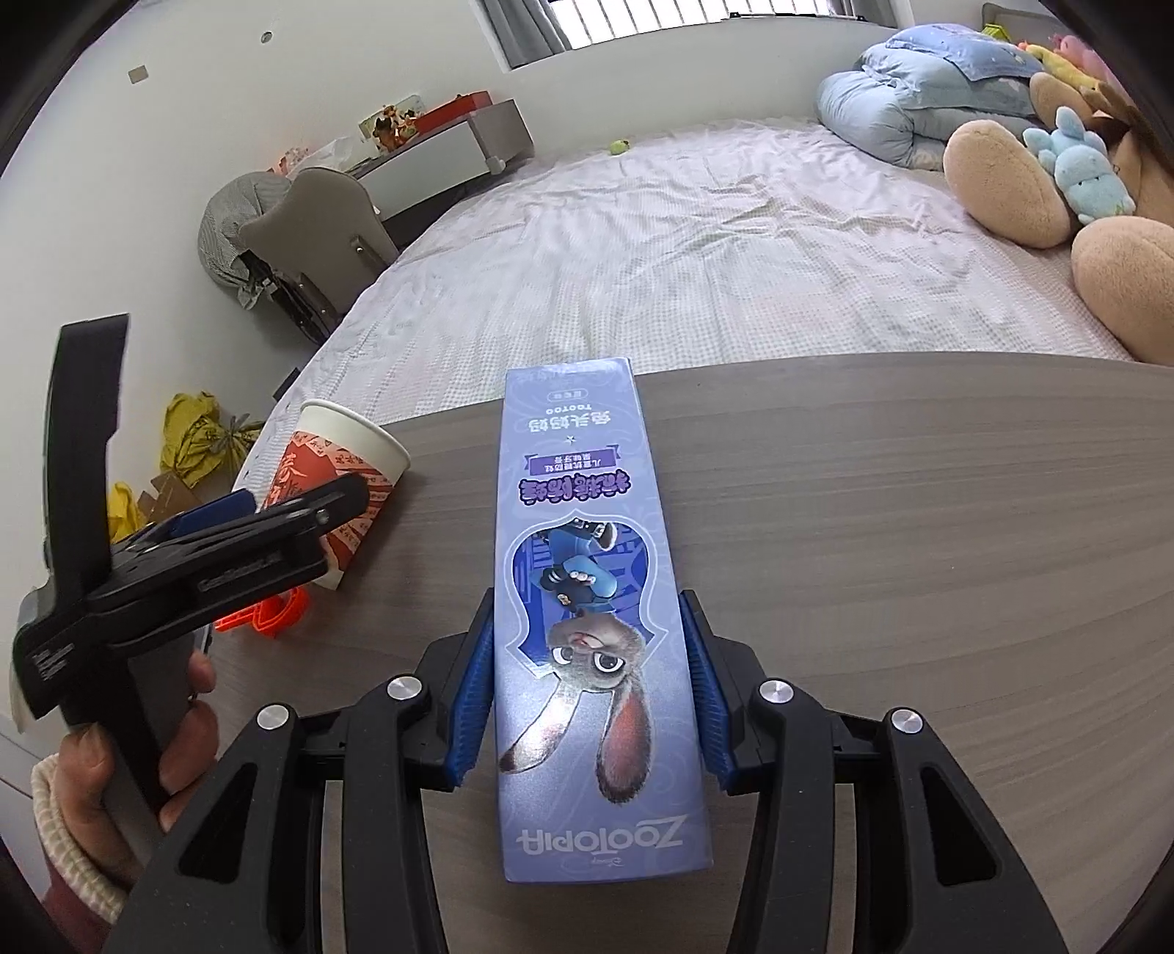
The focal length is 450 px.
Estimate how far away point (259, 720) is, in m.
0.058
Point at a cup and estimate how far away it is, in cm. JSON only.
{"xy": [336, 442], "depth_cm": 19.0}
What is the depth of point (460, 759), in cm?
6.9
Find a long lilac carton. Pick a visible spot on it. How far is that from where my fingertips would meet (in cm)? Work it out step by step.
Where the fingertips would meet: at (592, 625), depth: about 12.9 cm
Long lilac carton: at (593, 697), depth: about 9.0 cm
Ahead = object depth - fingertip depth = 9.0 - 12.9 = -3.9 cm
Right of the fingertips: about 0.0 cm
Down from the fingertips: about 0.5 cm
Straight-line distance = sqrt(ahead^2 + right^2 + down^2) = sqrt((-3.9)^2 + 0.0^2 + 0.5^2) = 3.9 cm
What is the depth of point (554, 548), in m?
0.111
